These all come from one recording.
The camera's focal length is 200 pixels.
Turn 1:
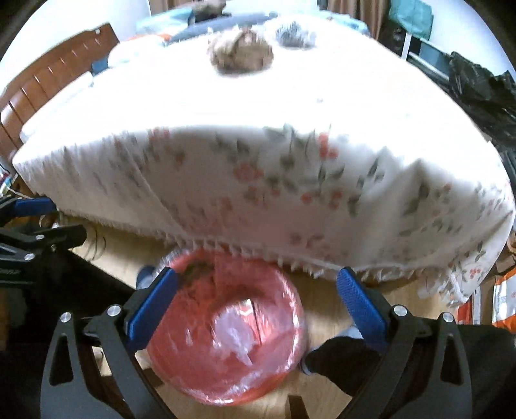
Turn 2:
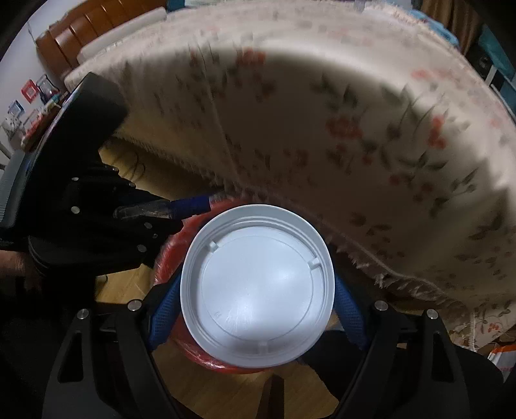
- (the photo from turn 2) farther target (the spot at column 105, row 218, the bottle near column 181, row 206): the bottle near column 181, row 206
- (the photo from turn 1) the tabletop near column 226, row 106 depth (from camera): 0.150 metres
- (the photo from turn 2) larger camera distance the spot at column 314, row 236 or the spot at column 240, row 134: the spot at column 240, row 134
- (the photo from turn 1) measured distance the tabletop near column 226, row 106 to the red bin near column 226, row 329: 0.515 metres
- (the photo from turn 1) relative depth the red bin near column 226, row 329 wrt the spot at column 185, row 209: 0.210 metres
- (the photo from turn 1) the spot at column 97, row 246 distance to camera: 0.728 metres
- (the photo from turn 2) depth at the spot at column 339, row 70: 0.098 metres
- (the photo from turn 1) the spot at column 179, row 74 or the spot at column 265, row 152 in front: the spot at column 265, row 152
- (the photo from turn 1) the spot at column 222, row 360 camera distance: 0.386 metres
